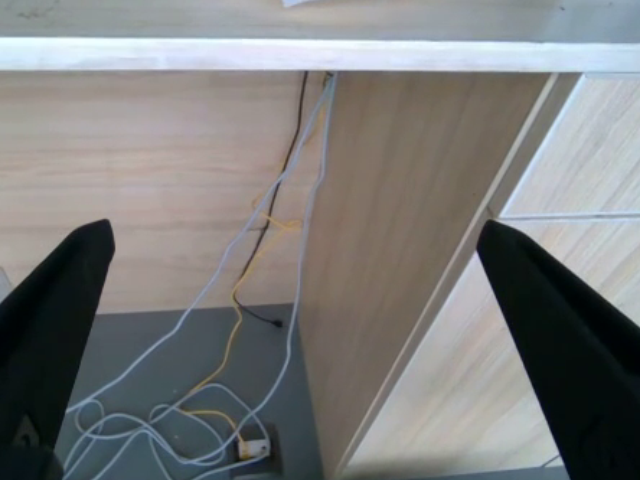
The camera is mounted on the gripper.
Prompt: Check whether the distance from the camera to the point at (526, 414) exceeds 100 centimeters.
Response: Nope.

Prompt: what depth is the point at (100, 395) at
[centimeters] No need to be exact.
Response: 106

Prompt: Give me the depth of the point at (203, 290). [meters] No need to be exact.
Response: 1.18

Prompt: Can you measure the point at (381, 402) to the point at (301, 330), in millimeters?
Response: 527

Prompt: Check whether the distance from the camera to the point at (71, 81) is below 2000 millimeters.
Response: Yep.

